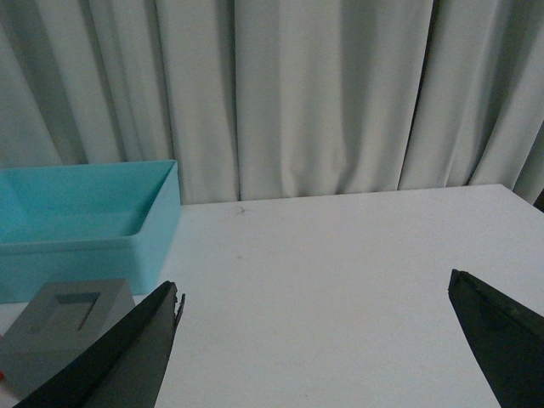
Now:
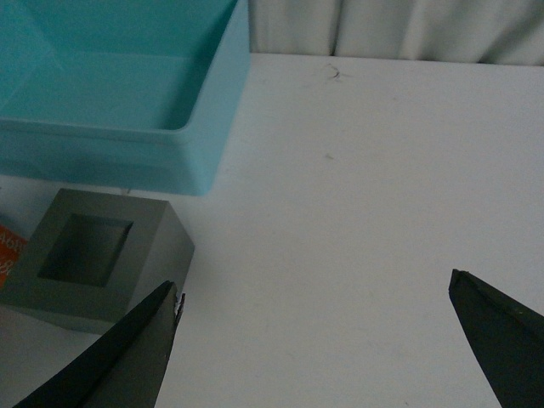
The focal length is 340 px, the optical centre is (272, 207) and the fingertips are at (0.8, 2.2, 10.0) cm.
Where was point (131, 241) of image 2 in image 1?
[97, 306]
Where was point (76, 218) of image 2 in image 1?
[55, 298]
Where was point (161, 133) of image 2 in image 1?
[120, 239]
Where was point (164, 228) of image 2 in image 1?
[122, 295]
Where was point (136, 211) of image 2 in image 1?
[102, 286]
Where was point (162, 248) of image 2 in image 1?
[120, 309]
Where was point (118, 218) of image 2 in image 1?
[89, 291]
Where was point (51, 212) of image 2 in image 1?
[38, 296]
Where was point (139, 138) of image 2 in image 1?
[103, 245]
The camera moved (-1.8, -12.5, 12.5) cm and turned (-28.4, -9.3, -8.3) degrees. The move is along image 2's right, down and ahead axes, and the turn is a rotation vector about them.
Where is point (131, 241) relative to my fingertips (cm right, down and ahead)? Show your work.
In image 1: (97, 306)
Lens distortion: small
Without the rotation = (97, 306) rotated by (28.4, 9.3, 8.3) degrees = (163, 112)
Parallax in y = 112 - 241 = -129 px
Pixels from centre = 112 - 207 = -95 px
Depth = (focal length · move down - pixels from centre · move ahead) / parallax = (340 · (-12.5) - (-95) · 12.5) / (-129) = (-4250 - (-1187.5)) / (-129) = -3062.5 / (-129) = 23.7 cm
Right of the camera = (x - centre x) · depth / focal length = (131 - 272) · 23.7 / 340 = -9.8 cm
Down from the camera = (y - centre y) · depth / focal length = (241 - 207) · 23.7 / 340 = 2.4 cm
From the fingertips = (right, down, depth) - fingertips = (-9.8, 2.4, 23.7) - (0.8, 2.2, 10.0) = (-10.6, 0.2, 13.7) cm
Is that point where the fingertips would close? no
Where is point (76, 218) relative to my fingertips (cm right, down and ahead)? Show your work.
In image 1: (55, 298)
Lens distortion: small
Without the rotation = (55, 298) rotated by (28.4, 9.3, 8.3) degrees = (126, 99)
Parallax in y = 99 - 218 = -119 px
Pixels from centre = 99 - 207 = -108 px
Depth = (focal length · move down - pixels from centre · move ahead) / parallax = (340 · (-12.5) - (-108) · 12.5) / (-119) = (-4250 - (-1350)) / (-119) = -2900 / (-119) = 24.4 cm
Right of the camera ≈ -14.3 cm
Down from the camera ≈ 0.7 cm
From the fingertips = (right, down, depth) - fingertips = (-14.3, 0.7, 24.4) - (0.8, 2.2, 10.0) = (-15.1, -1.5, 14.4) cm
Is that point where the fingertips would close? no
